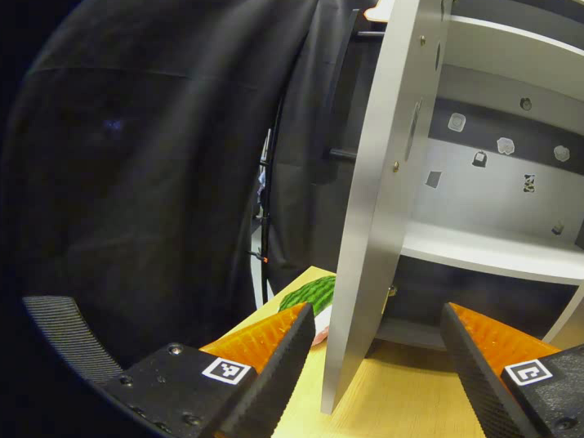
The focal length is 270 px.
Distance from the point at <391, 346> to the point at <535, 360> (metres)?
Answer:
They're about 0.598 m apart.
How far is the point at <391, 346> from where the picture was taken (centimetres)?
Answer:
Around 54.4 cm.
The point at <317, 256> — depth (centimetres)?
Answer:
84.0 cm or so.
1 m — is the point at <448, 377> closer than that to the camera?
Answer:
yes
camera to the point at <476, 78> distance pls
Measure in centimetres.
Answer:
Looks like 44.8 cm.
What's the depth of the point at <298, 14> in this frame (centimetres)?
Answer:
The camera is 51.6 cm from the point at <298, 14>.
